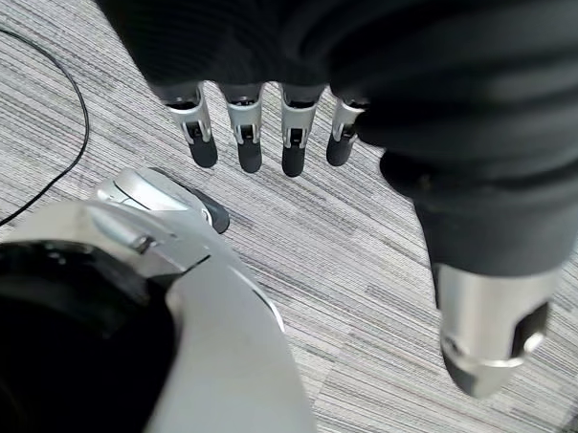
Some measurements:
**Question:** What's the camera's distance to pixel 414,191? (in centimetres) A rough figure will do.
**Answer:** 6 cm.

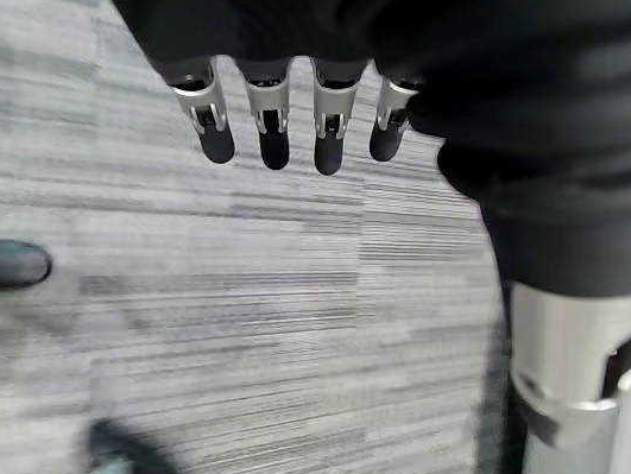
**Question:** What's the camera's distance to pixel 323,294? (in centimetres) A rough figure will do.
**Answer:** 74 cm.

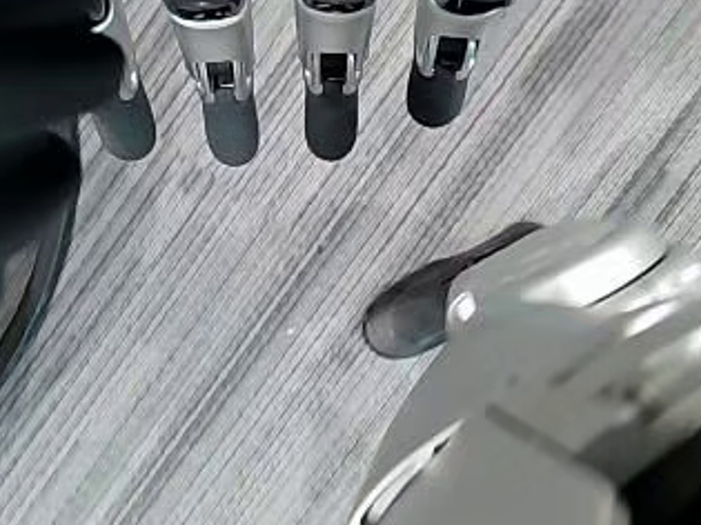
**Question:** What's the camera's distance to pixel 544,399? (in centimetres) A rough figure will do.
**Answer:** 20 cm.

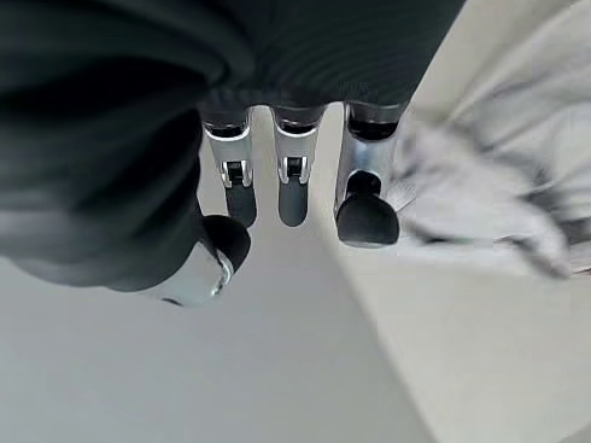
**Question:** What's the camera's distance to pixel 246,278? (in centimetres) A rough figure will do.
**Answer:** 58 cm.

